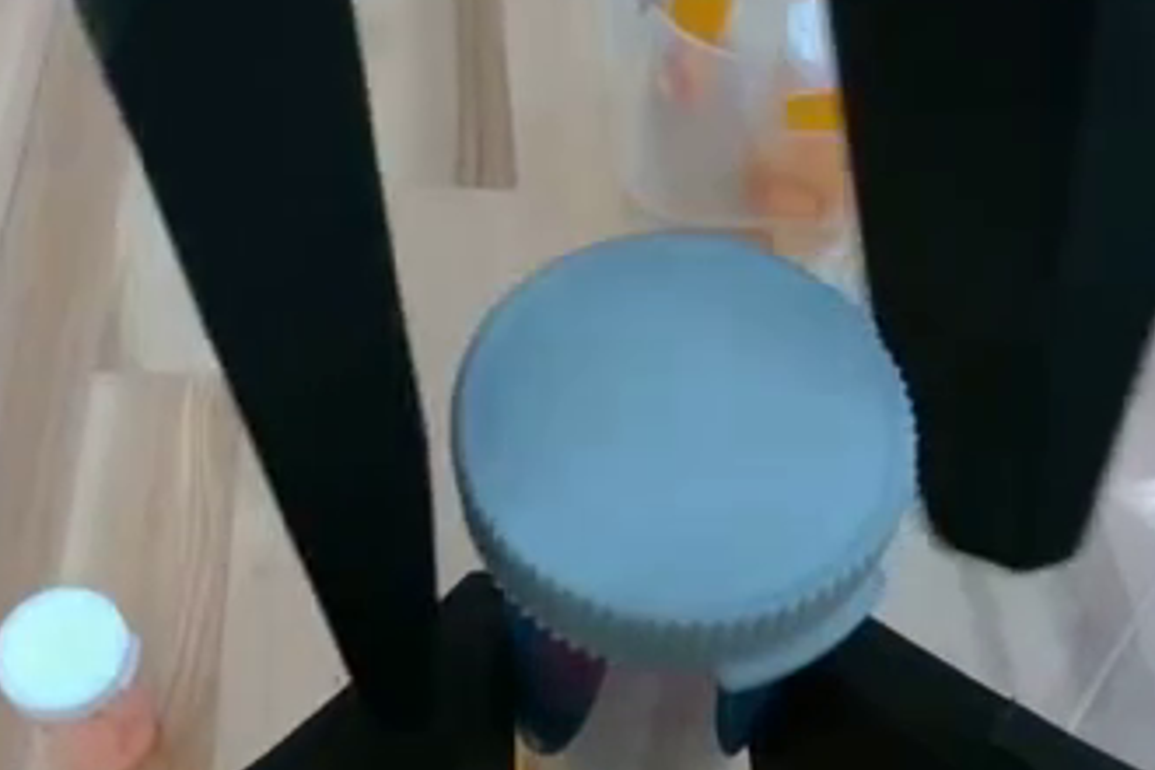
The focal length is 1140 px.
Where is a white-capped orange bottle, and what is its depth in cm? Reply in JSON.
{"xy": [71, 680], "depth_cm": 22.7}
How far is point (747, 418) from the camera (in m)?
0.063
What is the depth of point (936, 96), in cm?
6.9
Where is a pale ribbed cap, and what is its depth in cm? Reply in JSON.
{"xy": [684, 463], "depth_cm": 6.1}
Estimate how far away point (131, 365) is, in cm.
33.9
